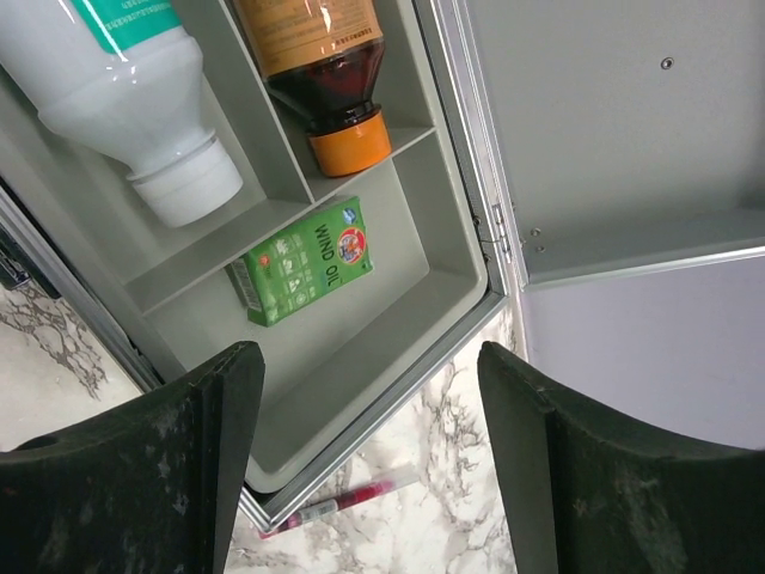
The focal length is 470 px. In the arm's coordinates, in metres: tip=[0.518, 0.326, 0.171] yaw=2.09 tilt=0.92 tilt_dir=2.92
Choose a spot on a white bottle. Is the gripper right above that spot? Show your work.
White bottle: pixel (132, 96)
Spot straight below the gripper: (291, 319)
Offset right in the image ≈ -0.053 m
Offset up in the image ≈ 0.075 m
Image right, in the arm's axes = (cos(yaw), sin(yaw)) = (cos(2.09), sin(2.09)) = (-0.496, 0.868)
Image up, in the arm's axes = (-sin(yaw), cos(yaw)) = (-0.868, -0.496)
Move = offset right × image right + offset up × image up = -0.053 × (-0.496, 0.868) + 0.075 × (-0.868, -0.496) = (-0.039, -0.083) m
Target = tip + move = (0.518, 0.326) + (-0.039, -0.083) = (0.479, 0.243) m
Distance to move = √((-0.039)² + (-0.083)²) = 0.092 m
Lined up (within 0.02 m)? 0.092 ≥ 0.02, so no
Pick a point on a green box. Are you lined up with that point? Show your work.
Green box: pixel (305, 263)
Spot straight below the gripper: (291, 319)
Offset right in the image ≈ 0.007 m
Offset up in the image ≈ 0.022 m
Image right, in the arm's axes = (cos(yaw), sin(yaw)) = (cos(2.09), sin(2.09)) = (-0.496, 0.868)
Image up, in the arm's axes = (-sin(yaw), cos(yaw)) = (-0.868, -0.496)
Move = offset right × image right + offset up × image up = 0.007 × (-0.496, 0.868) + 0.022 × (-0.868, -0.496) = (-0.023, -0.005) m
Target = tip + move = (0.518, 0.326) + (-0.023, -0.005) = (0.495, 0.321) m
Distance to move = √((-0.023)² + (-0.005)²) = 0.024 m
Lined up (within 0.02 m)? 0.024 ≥ 0.02, so no
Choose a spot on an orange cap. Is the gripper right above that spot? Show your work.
Orange cap: pixel (353, 145)
Spot straight below the gripper: (291, 319)
Offset right in the image ≈ 0.020 m
Offset up in the image ≈ 0.066 m
Image right, in the arm's axes = (cos(yaw), sin(yaw)) = (cos(2.09), sin(2.09)) = (-0.496, 0.868)
Image up, in the arm's axes = (-sin(yaw), cos(yaw)) = (-0.868, -0.496)
Move = offset right × image right + offset up × image up = 0.020 × (-0.496, 0.868) + 0.066 × (-0.868, -0.496) = (-0.067, -0.015) m
Target = tip + move = (0.518, 0.326) + (-0.067, -0.015) = (0.451, 0.311) m
Distance to move = √((-0.067)² + (-0.015)²) = 0.069 m
Lined up (within 0.02 m)? 0.069 ≥ 0.02, so no
